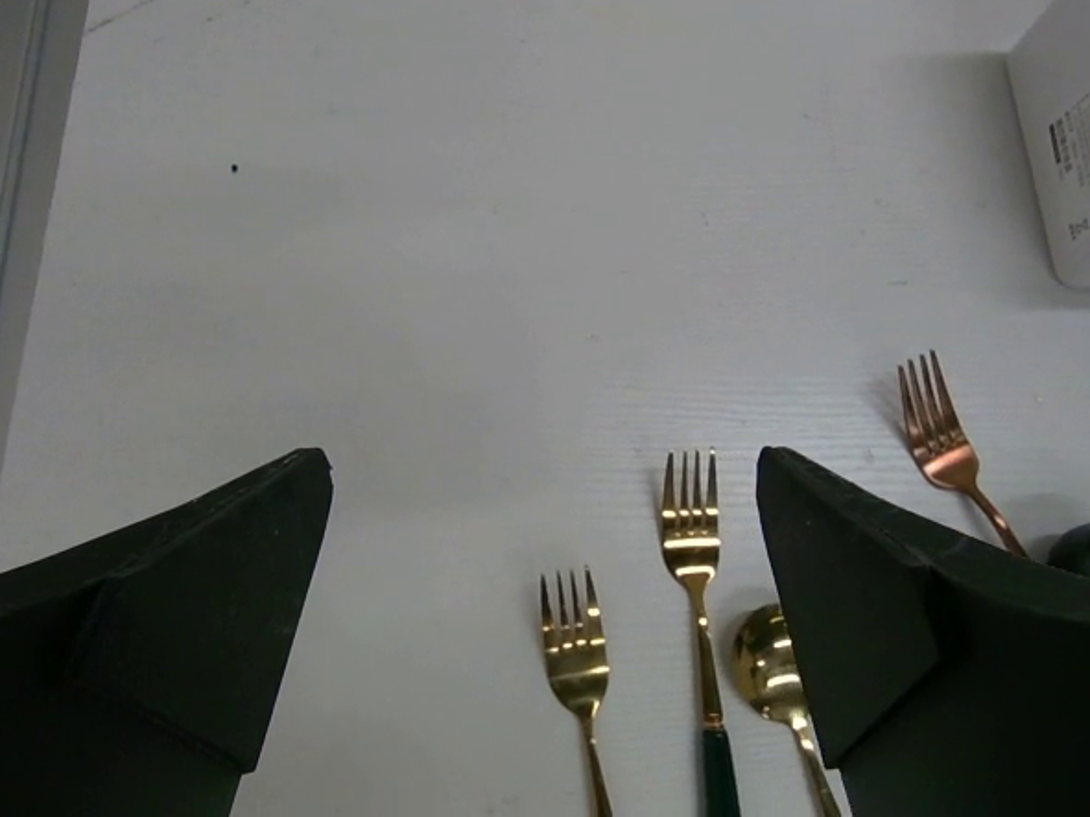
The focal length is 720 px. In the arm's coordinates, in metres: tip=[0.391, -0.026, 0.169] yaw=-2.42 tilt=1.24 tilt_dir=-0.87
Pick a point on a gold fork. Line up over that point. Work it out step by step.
Gold fork: at (943, 452)
Spot straight below the gripper: (527, 554)
Gap right in the picture ~ 0.181 m
Gap up in the picture ~ 0.043 m
Picture right, in the arm's axes = (cos(yaw), sin(yaw)) = (cos(-2.42), sin(-2.42)) = (-0.751, -0.661)
Picture up, in the arm's axes = (-sin(yaw), cos(yaw)) = (0.661, -0.751)
Move = gap right * picture right + gap up * picture up = 0.181 * (-0.751, -0.661) + 0.043 * (0.661, -0.751) = (-0.108, -0.152) m
Target = tip + move = (0.391, -0.026) + (-0.108, -0.152) = (0.283, -0.178) m
Length of the move = sqrt((-0.108)**2 + (-0.152)**2) = 0.186 m
Lined up already (within 0.02 m)? 0.186 >= 0.02, so no
